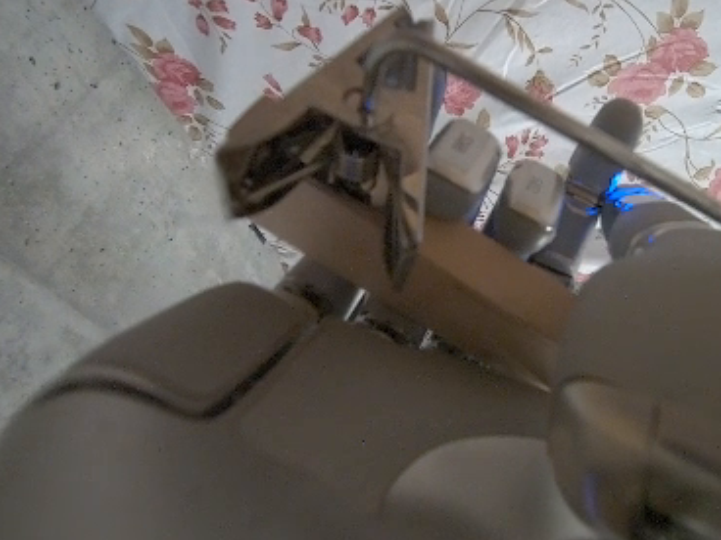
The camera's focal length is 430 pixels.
point (48, 110) distance from lens	24.2 inches.
sensor-to-point (61, 239) distance	25.1 inches.
lens-to-point (496, 53) distance	17.0 inches.
camera range to point (161, 198)	30.5 inches.
point (257, 16) depth (from camera)	19.1 inches.
point (153, 79) camera range	23.1 inches.
